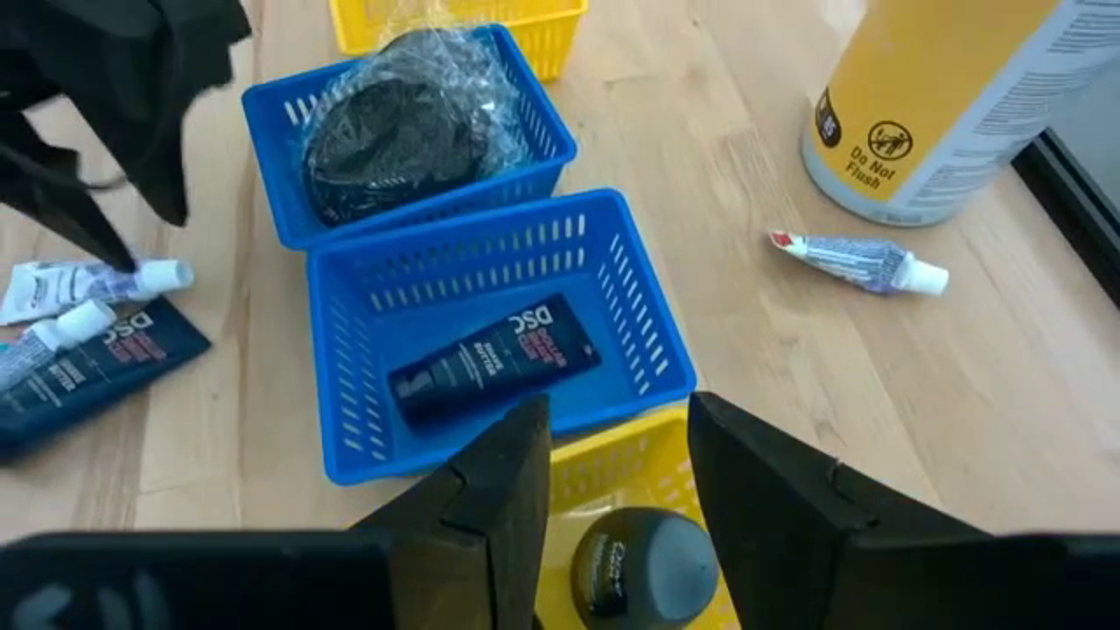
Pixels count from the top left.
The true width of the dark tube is 35 mm.
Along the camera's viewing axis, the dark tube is 273 mm out.
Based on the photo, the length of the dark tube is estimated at 100 mm.
